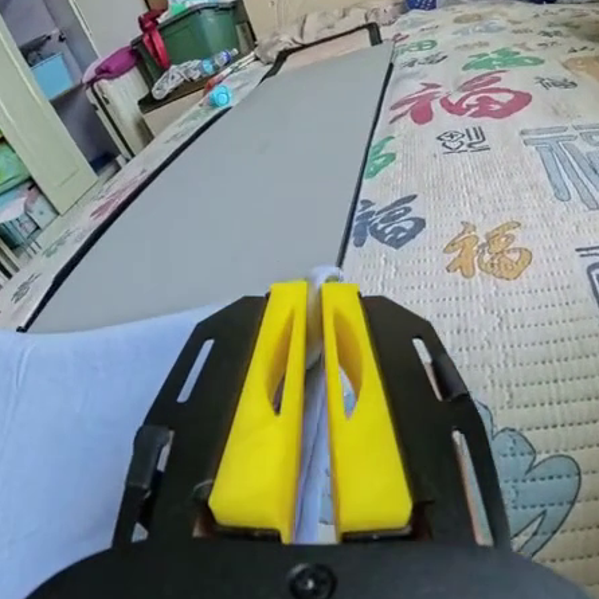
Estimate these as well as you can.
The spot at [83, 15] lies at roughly 216.0 centimeters from the camera.
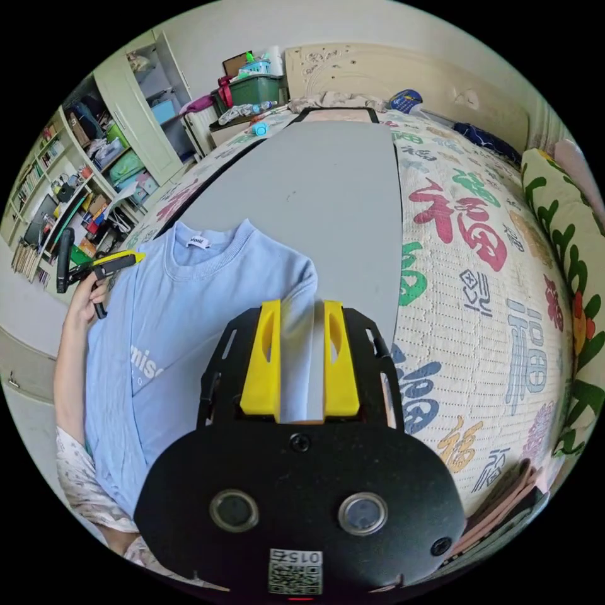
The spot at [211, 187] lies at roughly 38.9 centimeters from the camera.
